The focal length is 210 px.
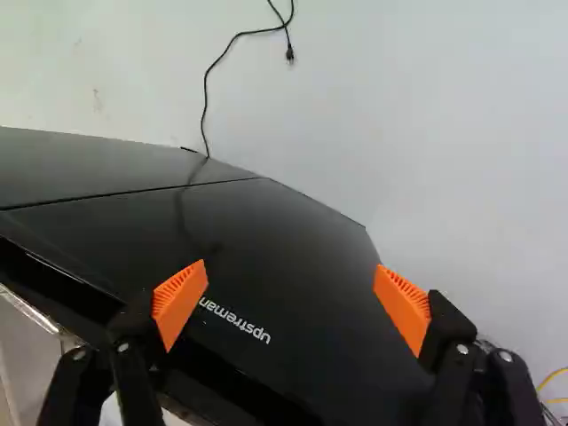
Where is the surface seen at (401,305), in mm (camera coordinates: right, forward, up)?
(71, 139, -55)

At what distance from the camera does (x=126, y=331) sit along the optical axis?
0.104 meters

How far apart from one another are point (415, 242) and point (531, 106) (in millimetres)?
590

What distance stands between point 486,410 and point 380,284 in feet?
0.300

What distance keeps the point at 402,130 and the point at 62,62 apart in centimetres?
165.1

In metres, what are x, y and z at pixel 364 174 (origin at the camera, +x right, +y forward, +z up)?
(0.283, 0.845, 0.192)

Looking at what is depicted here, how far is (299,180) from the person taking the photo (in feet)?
2.959

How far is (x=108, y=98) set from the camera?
0.999 meters

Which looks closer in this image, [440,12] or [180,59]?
[440,12]

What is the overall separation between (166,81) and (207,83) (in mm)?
202

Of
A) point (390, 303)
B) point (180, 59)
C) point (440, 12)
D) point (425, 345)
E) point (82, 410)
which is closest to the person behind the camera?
point (82, 410)

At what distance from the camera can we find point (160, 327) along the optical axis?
11.6cm

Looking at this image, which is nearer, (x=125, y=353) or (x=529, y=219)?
(x=125, y=353)

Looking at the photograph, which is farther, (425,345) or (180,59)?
(180,59)

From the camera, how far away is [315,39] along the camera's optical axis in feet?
2.517

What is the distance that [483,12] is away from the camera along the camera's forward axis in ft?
2.117

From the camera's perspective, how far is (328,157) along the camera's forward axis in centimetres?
86.0

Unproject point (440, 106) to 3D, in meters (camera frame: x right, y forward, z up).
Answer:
(0.519, 0.739, 0.408)

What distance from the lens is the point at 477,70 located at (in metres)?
0.690

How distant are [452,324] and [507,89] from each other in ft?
3.222

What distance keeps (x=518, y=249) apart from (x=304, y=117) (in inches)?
37.89

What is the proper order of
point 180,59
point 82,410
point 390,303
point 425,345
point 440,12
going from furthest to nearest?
point 180,59
point 440,12
point 390,303
point 425,345
point 82,410

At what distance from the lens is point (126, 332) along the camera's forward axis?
0.104m
